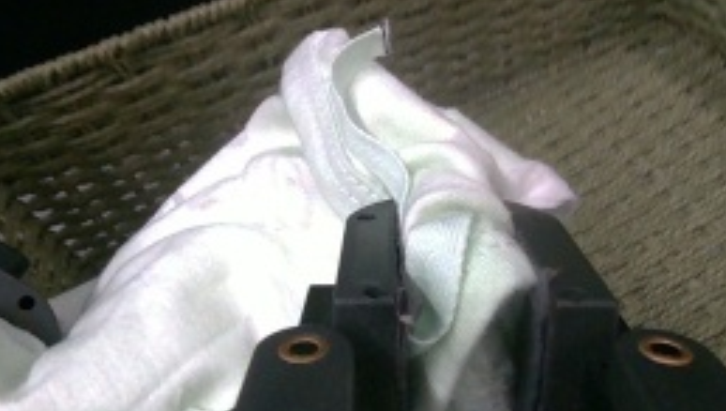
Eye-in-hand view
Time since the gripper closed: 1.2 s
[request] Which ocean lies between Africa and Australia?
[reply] The Indian Ocean lies between Africa and Australia.
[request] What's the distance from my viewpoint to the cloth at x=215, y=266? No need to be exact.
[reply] 114 millimeters, roughly.
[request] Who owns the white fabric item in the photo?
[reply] The photo can't show who owns the fabric item, so I can't tell.
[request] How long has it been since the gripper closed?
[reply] It has been 1.2 s since the gripper closed.
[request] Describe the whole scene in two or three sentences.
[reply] A black gripper is holding a crumpled, whitish piece of fabric between its two jaws. Behind it is a brownish woven surface that looks like the inside of a basket. The upper left corner of the view is very dark.
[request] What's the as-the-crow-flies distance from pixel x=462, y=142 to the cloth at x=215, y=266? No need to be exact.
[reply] Somewhere around 51 millimeters.
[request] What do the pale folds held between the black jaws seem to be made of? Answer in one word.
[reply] Fabric
